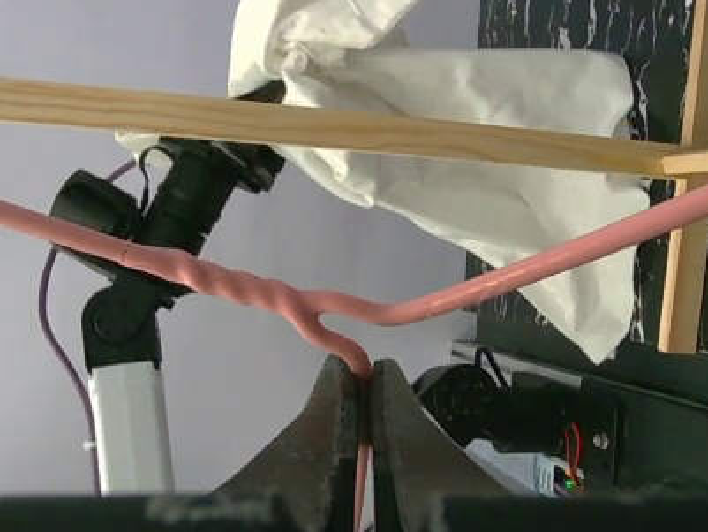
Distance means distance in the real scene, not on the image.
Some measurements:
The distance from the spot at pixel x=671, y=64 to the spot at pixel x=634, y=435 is 29.9 centimetres.
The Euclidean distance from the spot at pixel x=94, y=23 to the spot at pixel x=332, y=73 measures 47.1 centimetres.
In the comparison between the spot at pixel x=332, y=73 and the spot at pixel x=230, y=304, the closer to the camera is the spot at pixel x=332, y=73.
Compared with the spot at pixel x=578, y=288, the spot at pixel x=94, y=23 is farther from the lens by 27.2 centimetres.
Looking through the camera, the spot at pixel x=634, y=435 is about 55.3 centimetres away.
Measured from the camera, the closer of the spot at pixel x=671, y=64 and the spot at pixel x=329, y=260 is the spot at pixel x=671, y=64.
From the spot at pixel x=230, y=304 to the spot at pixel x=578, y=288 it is 48.0 centimetres.
